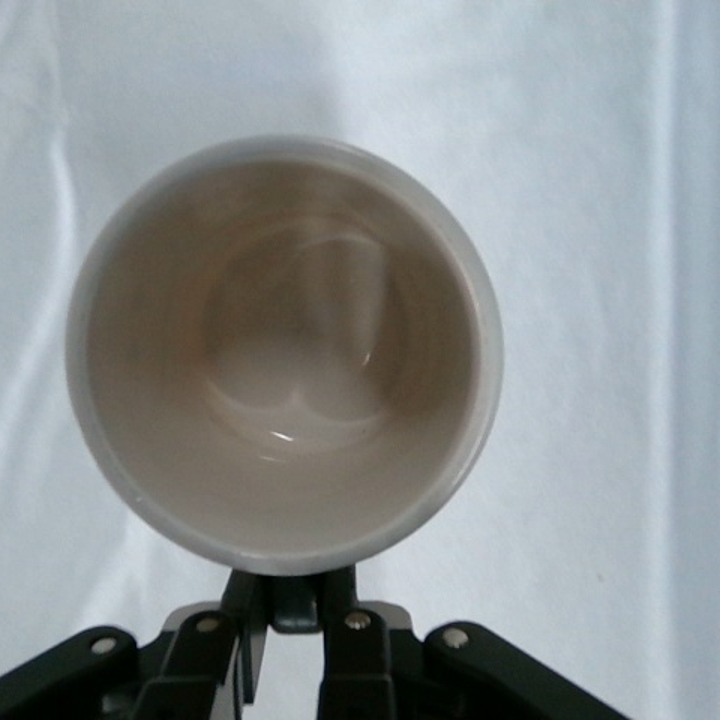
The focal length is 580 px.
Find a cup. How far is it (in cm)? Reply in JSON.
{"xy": [282, 351], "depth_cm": 20.3}
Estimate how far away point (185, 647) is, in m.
0.110
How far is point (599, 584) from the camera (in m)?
0.318
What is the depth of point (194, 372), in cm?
19.1
